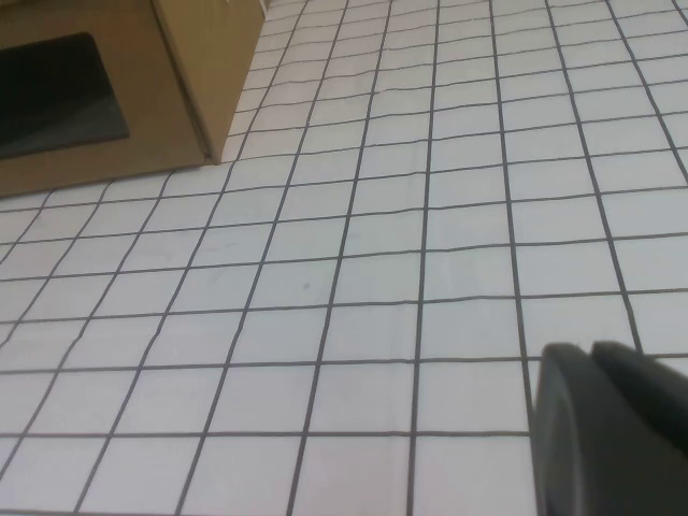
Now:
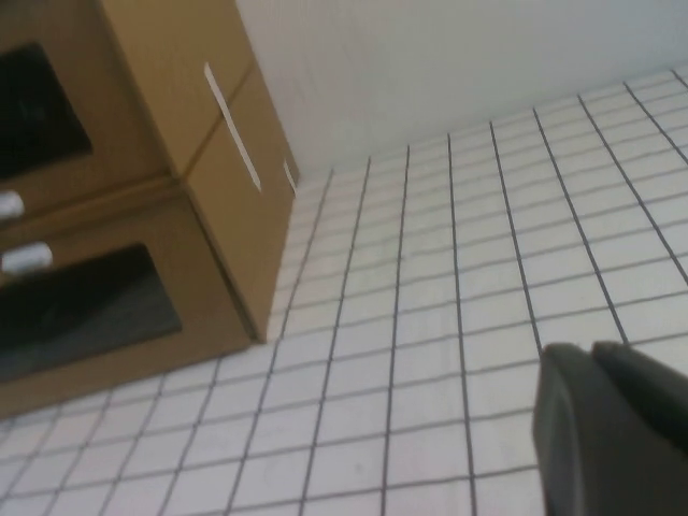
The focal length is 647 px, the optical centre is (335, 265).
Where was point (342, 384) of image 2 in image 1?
[298, 209]
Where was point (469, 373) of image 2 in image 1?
[432, 208]
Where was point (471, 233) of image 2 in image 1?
[452, 73]
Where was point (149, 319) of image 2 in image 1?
[95, 118]
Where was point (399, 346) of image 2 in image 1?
[362, 178]
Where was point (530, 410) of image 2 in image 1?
[489, 246]
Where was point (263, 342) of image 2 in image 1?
[218, 162]
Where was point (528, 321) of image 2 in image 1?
[499, 165]
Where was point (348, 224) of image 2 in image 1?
[321, 53]
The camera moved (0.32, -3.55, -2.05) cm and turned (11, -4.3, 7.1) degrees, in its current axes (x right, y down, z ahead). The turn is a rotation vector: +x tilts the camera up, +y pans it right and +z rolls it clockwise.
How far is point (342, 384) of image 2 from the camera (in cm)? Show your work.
Match in image 1: (298, 209)
Lens distortion: small
Without the rotation = (298, 209) rotated by (-11, 4.3, -7.1) degrees = (348, 335)
Disparity in y = 335 - 384 = -49 px
Pixels from centre = 335 - 265 = 70 px
Depth = (focal length * move down - pixels from centre * move ahead) / disparity = (647 * (-3.55) - 70 * (-2.05)) / (-49) = (-2296.85 - (-143.5)) / (-49) = -2153.35 / (-49) = 43.9 cm
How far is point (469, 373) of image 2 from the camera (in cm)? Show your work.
Match in image 1: (432, 208)
Lens distortion: small
Without the rotation = (432, 208) rotated by (-11, 4.3, -7.1) degrees = (482, 318)
Disparity in y = 318 - 373 = -55 px
Pixels from centre = 318 - 265 = 53 px
Depth = (focal length * move down - pixels from centre * move ahead) / disparity = (647 * (-3.55) - 53 * (-2.05)) / (-55) = (-2296.85 - (-108.65)) / (-55) = -2188.2 / (-55) = 39.8 cm
